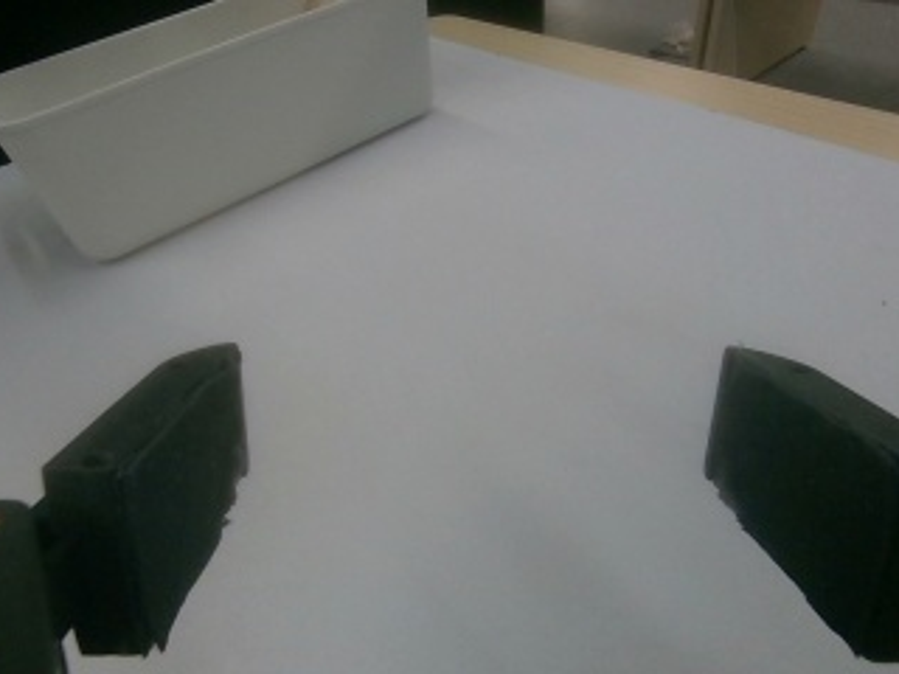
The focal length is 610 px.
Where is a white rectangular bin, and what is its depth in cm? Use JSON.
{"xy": [161, 119], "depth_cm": 33.3}
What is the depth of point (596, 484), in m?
0.216
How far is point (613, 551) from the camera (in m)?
0.197
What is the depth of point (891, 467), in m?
0.064
